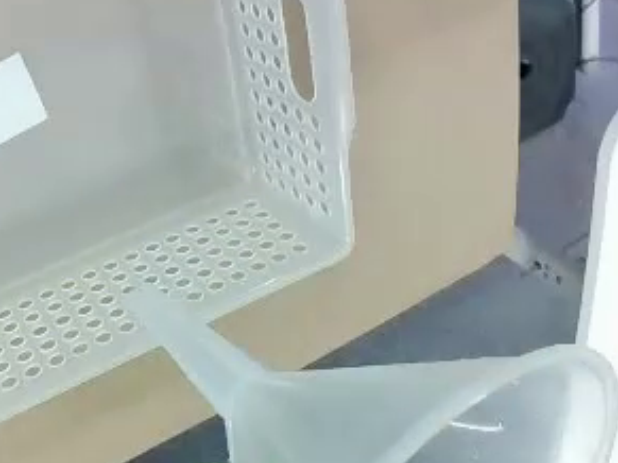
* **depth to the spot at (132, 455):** 46.5 cm
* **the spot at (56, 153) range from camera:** 35.6 cm
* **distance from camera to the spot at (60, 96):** 34.5 cm
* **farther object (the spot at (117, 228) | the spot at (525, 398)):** the spot at (117, 228)
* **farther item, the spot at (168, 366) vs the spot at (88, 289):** the spot at (168, 366)
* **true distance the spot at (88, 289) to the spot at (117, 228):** 4.0 cm
